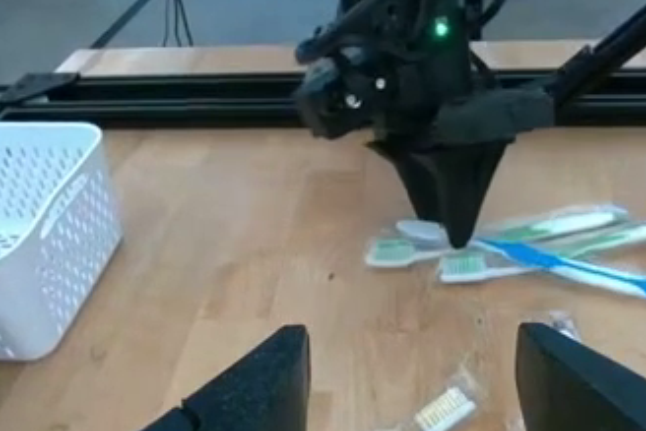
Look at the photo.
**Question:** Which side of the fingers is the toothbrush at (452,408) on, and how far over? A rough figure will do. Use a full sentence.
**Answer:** To line the gripper up with the toothbrush at (452,408), it needs to move 42 mm right.

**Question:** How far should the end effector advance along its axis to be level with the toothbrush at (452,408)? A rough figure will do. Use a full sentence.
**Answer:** In the pointing direction, the distance still to close between the jaws and the toothbrush at (452,408) is 183 mm.

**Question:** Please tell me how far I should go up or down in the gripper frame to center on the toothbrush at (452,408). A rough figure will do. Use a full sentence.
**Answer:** The up/down move of the end effector in its own frame that lines it up with the toothbrush at (452,408) is 141 mm down.

